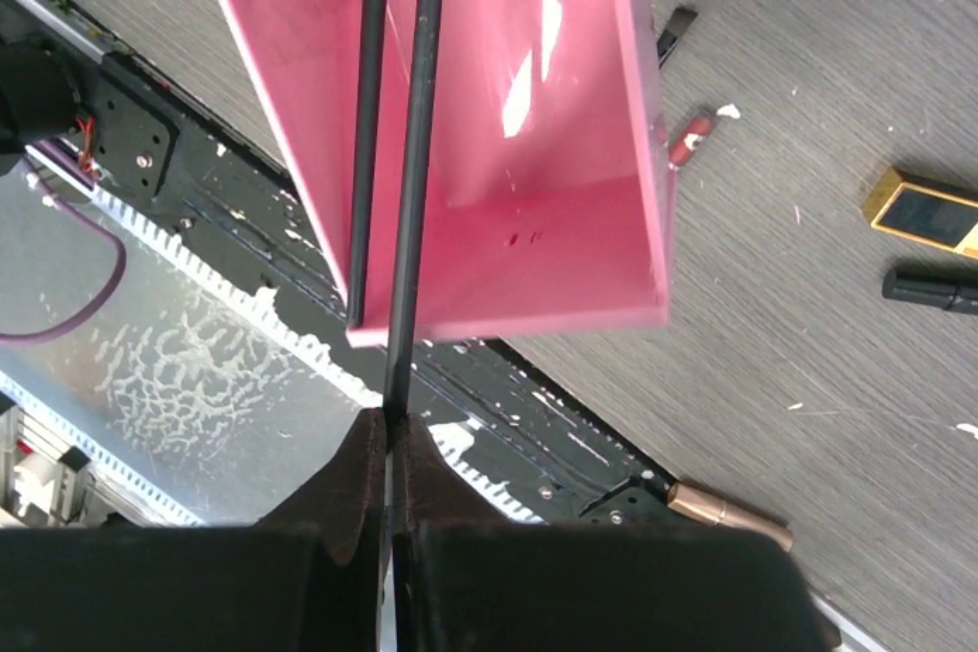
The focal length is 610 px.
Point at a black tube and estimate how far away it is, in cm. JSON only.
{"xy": [365, 233], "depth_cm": 14.7}
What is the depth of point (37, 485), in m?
0.792
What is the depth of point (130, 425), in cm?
66.9
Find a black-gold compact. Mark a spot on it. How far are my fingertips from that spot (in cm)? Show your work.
Where the fingertips would meet: at (388, 419), depth: about 14.9 cm
Black-gold compact: at (923, 210), depth: about 27.0 cm
Forward = object depth - fingertip depth = 27.0 - 14.9 = 12.1 cm
Right of the fingertips: about 23.8 cm
Down from the fingertips: about -7.9 cm
Total distance = sqrt(forward^2 + right^2 + down^2) = sqrt(12.1^2 + 23.8^2 + (-7.9)^2) = 27.8 cm
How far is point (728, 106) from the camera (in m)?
0.296
